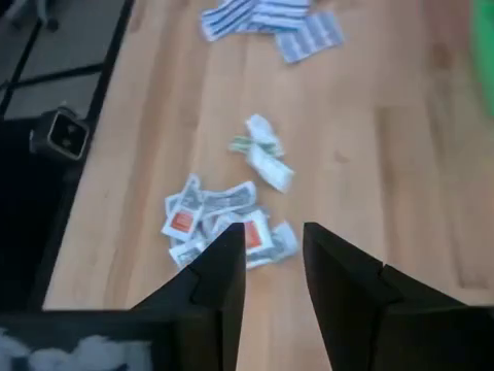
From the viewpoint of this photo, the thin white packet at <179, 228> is 30.7 centimeters away.
